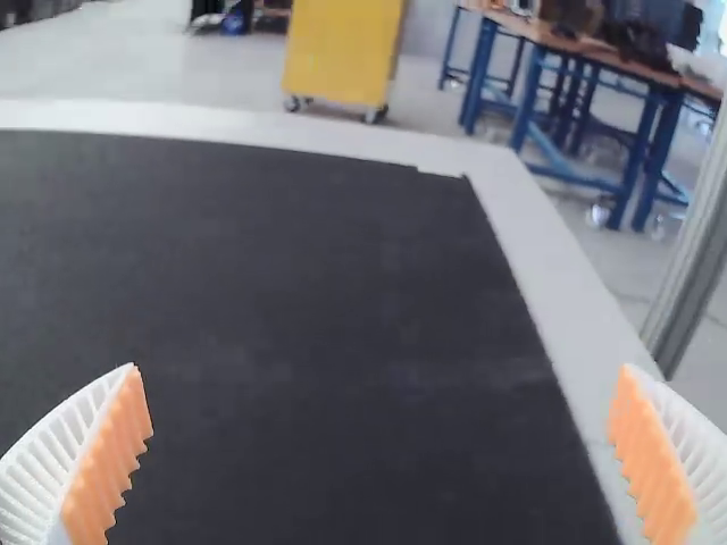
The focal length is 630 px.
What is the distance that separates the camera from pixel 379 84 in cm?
351.8

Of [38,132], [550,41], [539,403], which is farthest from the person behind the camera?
[550,41]

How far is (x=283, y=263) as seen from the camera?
59.0 centimetres

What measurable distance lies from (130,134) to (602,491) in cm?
81.4

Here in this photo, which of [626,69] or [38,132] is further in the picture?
[626,69]

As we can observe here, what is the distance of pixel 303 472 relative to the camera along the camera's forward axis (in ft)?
1.196

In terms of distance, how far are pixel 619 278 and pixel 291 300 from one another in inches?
95.99

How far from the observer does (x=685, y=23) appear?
2.435 metres

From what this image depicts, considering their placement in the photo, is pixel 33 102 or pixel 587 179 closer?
pixel 33 102

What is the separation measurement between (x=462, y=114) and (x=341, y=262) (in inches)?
150.77

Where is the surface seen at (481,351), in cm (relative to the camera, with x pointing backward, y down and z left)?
(-51.5, 5.4, -9.1)

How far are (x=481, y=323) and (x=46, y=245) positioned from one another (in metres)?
0.429

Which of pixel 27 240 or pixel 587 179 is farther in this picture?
pixel 587 179

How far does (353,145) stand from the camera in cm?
96.9

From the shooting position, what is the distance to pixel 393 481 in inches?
14.55

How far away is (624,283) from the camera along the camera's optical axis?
262.8 centimetres

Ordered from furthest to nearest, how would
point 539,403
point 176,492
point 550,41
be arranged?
point 550,41, point 539,403, point 176,492

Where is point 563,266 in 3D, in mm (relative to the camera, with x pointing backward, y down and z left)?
(-697, -23, -222)

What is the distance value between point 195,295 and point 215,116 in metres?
0.594

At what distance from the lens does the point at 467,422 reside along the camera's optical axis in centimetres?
43.1

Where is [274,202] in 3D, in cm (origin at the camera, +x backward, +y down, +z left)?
(-72.0, -9.7, 11.4)

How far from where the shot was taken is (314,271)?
586mm

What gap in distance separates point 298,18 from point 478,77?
4.285ft
